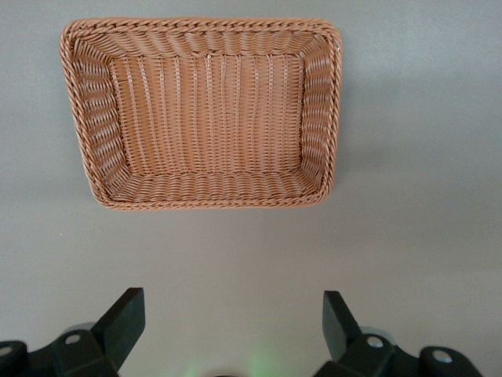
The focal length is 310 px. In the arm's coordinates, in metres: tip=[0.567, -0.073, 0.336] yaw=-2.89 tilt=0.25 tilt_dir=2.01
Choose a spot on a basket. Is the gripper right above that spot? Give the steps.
Basket: pixel (201, 113)
Going straight down, the gripper lands at: (236, 163)
Offset right in the picture ≈ -0.048 m
Offset up in the picture ≈ 0.077 m
Picture right, in the arm's axes = (cos(yaw), sin(yaw)) = (cos(-2.89), sin(-2.89)) = (-0.969, -0.249)
Picture up, in the arm's axes = (-sin(yaw), cos(yaw)) = (0.249, -0.969)
Move = offset right × picture right + offset up × picture up = -0.048 × (-0.969, -0.249) + 0.077 × (0.249, -0.969) = (0.066, -0.063) m
Target = tip + move = (0.567, -0.073) + (0.066, -0.063) = (0.633, -0.136) m
Length of the move = √(0.066² + (-0.063)²) = 0.091 m
Lined up (within 0.02 m)? 0.091 ≥ 0.02, so no
